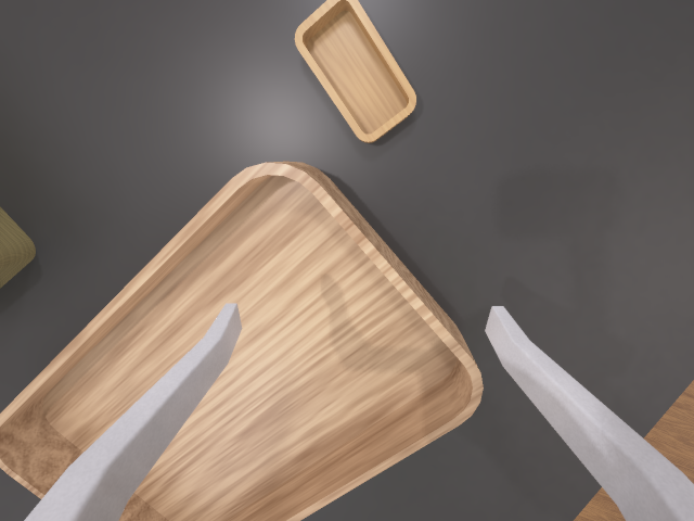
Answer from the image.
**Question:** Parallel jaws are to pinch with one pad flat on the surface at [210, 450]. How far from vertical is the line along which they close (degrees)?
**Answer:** 0°

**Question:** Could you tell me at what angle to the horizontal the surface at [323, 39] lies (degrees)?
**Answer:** 0°

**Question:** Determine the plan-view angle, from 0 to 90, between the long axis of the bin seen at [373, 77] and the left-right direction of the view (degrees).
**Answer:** 54°

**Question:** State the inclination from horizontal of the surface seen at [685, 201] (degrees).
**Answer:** 0°

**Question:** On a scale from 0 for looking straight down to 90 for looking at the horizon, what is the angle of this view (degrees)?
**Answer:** 17°

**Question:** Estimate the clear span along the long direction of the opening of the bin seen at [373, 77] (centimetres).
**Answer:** 6 cm

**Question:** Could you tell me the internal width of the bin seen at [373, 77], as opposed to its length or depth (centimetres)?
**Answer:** 3 cm

